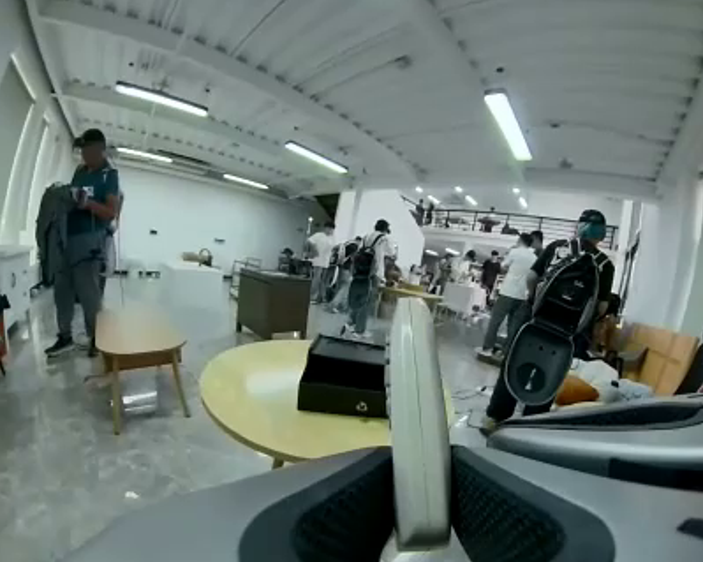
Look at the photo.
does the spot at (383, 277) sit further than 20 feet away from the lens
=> No
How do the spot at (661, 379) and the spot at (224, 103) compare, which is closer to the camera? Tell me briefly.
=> The spot at (661, 379), it seems.
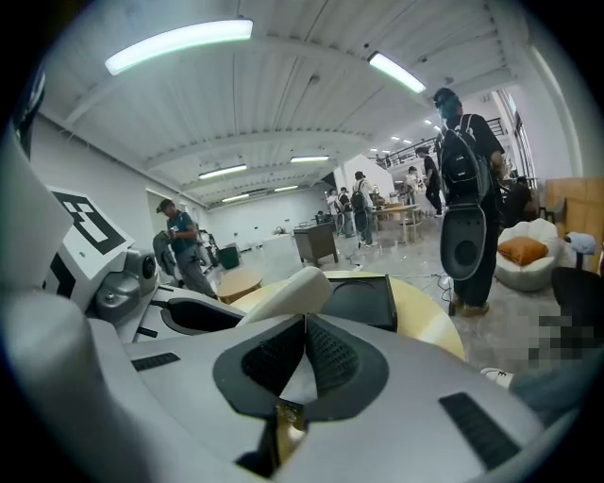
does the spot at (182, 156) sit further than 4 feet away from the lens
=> Yes
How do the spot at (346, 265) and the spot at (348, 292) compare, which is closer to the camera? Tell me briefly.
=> The spot at (348, 292), it seems.
